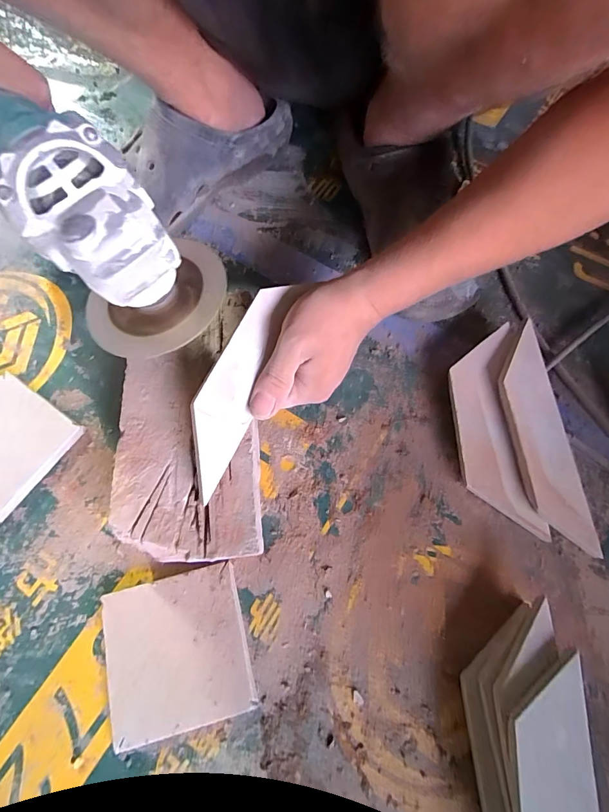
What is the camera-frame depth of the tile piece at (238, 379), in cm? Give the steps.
Edge pixels: (305, 287), (198, 499)
Physical size parallel to the image plane: about 17.2 cm
Size in the image = sqrt((305 - 198)^2 + (499 - 287)^2) = 237 px
Focal length: about 380 px
Depth = focal length * physical size / size in the image = 380 * 17.2 / 237 = 27.6 cm
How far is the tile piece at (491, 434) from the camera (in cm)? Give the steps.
Edge pixels: (508, 322), (547, 542)
Physical size parallel to the image plane: about 18.7 cm
Size in the image = sqrt((547 - 508)^2 + (542 - 322)^2) = 223 px
Depth = focal length * physical size / size in the image = 380 * 18.7 / 223 = 31.9 cm
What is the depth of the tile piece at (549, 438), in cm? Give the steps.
Edge pixels: (523, 324), (596, 558)
Physical size parallel to the image plane: about 20.0 cm
Size in the image = sqrt((596 - 523)^2 + (558 - 324)^2) = 245 px
Depth = focal length * physical size / size in the image = 380 * 20.0 / 245 = 31.0 cm
